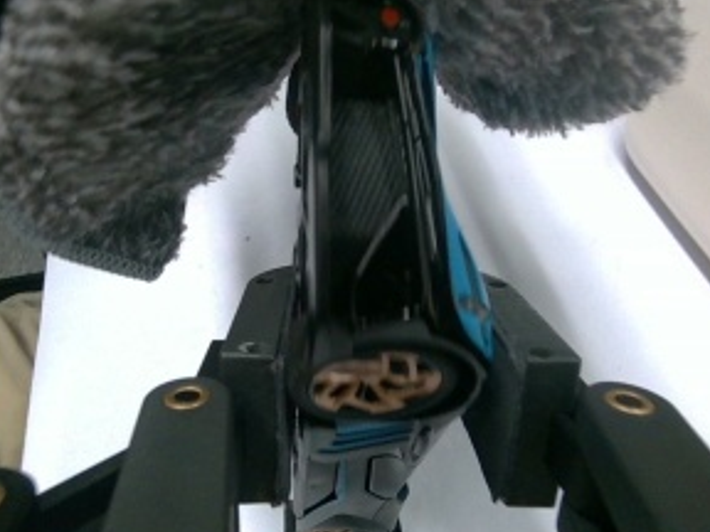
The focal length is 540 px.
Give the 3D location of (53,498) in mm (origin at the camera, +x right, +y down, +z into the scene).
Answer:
(-35, 27, 59)

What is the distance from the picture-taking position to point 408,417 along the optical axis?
0.258 feet

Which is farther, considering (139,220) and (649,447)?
(139,220)

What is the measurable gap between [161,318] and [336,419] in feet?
0.522

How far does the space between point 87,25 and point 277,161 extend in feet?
0.660

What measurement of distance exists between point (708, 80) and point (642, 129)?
0.047 metres

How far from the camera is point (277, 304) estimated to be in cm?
8.9

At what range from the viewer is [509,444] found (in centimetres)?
7.8

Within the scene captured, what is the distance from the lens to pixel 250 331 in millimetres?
80

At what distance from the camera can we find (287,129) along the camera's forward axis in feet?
0.946

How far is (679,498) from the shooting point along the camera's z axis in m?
0.055

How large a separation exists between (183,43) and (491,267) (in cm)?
18.3

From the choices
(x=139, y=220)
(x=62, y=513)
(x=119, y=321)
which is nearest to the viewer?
(x=62, y=513)

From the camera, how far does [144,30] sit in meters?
0.075

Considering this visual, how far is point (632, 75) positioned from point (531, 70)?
0.015 m

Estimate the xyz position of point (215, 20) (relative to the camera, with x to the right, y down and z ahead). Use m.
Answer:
(-0.021, -0.036, 0.078)

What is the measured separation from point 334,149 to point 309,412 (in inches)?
1.44

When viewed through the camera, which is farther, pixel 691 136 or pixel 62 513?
pixel 691 136

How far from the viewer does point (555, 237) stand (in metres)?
0.250

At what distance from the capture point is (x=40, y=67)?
0.076m

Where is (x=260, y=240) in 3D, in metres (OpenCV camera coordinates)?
(-0.044, -0.012, 0.242)

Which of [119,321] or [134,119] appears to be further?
[119,321]

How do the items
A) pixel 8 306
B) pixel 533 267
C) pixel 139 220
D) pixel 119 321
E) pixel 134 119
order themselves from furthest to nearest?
1. pixel 8 306
2. pixel 533 267
3. pixel 119 321
4. pixel 139 220
5. pixel 134 119
